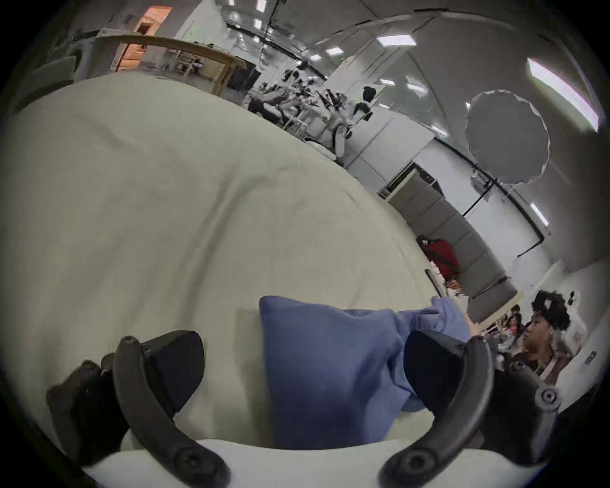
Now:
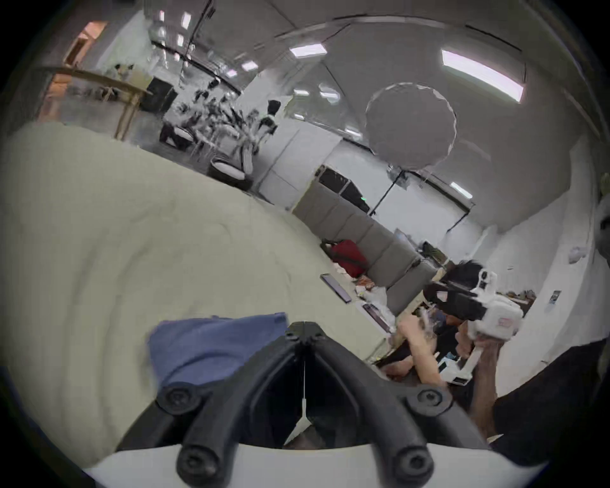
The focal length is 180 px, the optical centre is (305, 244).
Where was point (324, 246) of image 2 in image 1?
[421, 242]
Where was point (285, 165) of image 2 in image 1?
[374, 154]
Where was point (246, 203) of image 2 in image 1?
[356, 183]
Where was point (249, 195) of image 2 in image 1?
[354, 177]
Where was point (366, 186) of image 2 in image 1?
[451, 190]
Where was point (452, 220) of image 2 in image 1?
[525, 244]
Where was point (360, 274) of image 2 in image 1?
[451, 277]
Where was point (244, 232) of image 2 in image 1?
[368, 210]
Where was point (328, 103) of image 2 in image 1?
[415, 96]
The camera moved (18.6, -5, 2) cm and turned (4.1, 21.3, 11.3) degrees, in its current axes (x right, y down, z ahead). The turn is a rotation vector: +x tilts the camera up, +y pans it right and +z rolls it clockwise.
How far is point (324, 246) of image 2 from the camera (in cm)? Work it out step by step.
Match in image 1: (421, 242)
Lens distortion: too large to triangulate
Depth ≈ 112.6 cm
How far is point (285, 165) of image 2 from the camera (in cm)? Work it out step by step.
Match in image 1: (374, 154)
Lens distortion: too large to triangulate
Depth ≈ 321.5 cm
